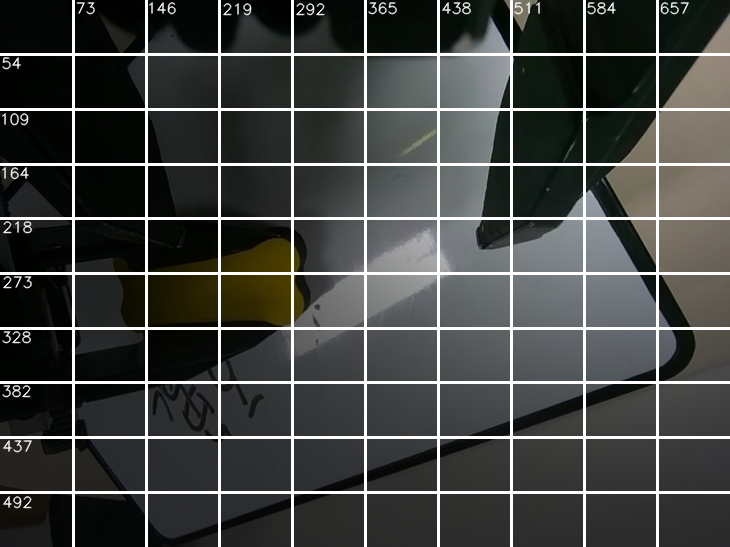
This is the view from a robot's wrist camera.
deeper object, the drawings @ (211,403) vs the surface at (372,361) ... drawings @ (211,403)
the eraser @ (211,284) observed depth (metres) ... 0.161
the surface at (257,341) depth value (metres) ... 0.162
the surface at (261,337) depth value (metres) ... 0.163
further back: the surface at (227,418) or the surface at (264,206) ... surface at (227,418)
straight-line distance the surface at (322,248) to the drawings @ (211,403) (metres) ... 0.104
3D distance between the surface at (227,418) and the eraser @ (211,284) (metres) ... 0.088
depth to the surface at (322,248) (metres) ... 0.171
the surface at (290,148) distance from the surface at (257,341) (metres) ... 0.070
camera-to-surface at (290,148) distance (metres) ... 0.161
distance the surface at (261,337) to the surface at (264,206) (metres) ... 0.050
